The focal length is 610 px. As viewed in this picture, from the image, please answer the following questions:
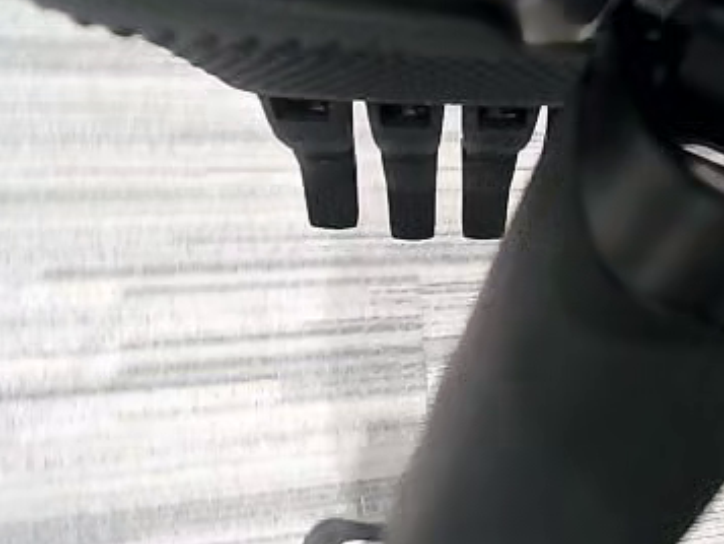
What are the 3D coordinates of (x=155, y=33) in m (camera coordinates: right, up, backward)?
(-0.021, 0.025, -0.070)

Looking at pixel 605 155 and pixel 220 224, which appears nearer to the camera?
pixel 605 155

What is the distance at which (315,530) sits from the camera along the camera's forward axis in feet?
1.78

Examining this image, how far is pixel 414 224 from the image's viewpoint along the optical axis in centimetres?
15.8

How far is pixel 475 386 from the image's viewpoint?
0.249 ft

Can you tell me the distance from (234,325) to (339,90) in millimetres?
522

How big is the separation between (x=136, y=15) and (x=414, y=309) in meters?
0.53

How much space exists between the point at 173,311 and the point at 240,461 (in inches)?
5.82

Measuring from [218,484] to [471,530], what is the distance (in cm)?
51.1

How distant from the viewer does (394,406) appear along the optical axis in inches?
22.36

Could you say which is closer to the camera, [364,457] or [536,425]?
[536,425]

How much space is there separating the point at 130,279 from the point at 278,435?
0.635 feet

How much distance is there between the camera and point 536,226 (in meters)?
0.06

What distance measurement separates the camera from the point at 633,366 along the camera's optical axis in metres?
0.06

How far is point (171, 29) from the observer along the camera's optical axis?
0.07 metres

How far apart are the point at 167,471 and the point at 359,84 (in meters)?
0.54

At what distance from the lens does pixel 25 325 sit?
1.921ft

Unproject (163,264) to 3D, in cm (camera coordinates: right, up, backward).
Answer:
(-17.7, 0.5, -59.9)

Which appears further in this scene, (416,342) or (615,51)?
(416,342)

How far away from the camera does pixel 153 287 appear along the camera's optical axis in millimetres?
594

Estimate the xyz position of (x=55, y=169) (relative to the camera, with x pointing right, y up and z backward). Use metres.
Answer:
(-0.272, 0.091, -0.619)
